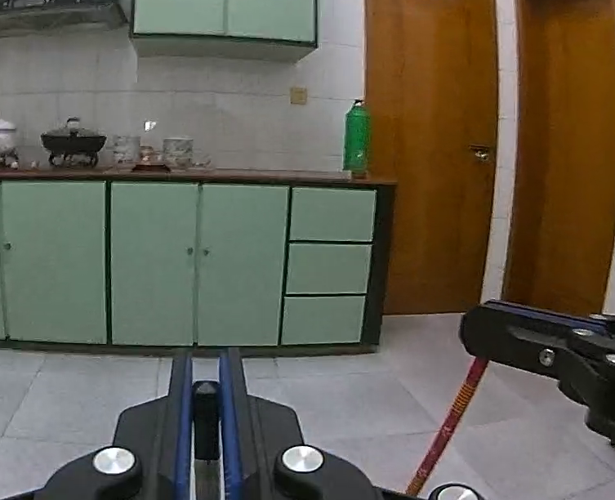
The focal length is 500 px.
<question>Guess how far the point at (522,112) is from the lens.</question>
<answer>About 268 centimeters</answer>
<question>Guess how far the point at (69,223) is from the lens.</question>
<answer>About 183 centimeters</answer>
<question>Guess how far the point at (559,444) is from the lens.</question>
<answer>About 155 centimeters</answer>
